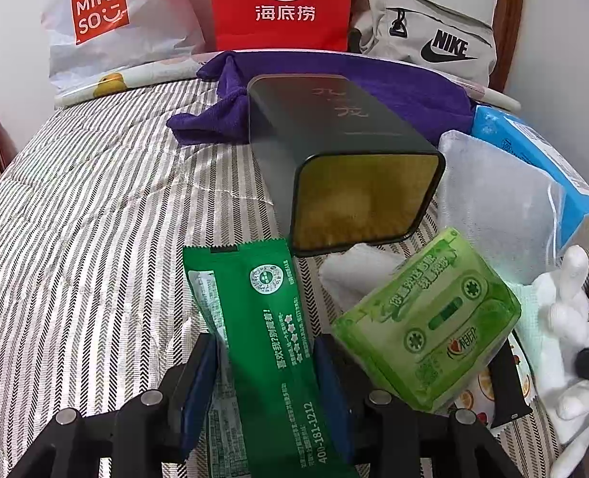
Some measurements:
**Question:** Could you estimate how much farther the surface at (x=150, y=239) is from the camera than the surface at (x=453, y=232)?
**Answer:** 4.1 cm

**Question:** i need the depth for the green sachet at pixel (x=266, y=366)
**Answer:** 10.6 cm

